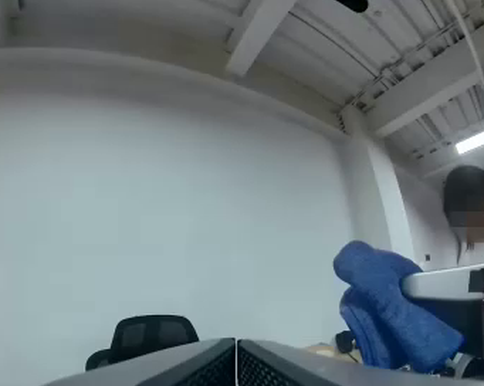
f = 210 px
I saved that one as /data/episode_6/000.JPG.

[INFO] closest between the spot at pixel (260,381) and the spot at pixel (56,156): The spot at pixel (260,381).
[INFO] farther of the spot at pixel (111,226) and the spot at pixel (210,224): The spot at pixel (210,224).
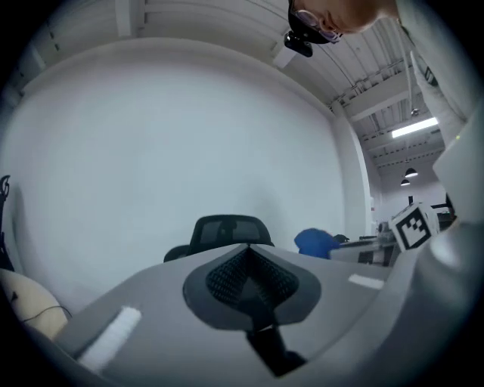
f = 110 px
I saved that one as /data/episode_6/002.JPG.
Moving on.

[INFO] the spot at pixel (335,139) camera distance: 101.4 cm.
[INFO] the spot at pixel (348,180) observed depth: 91.5 cm.
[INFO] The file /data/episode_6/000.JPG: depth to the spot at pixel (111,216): 78.1 cm.
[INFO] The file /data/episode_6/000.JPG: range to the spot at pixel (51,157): 73.2 cm.
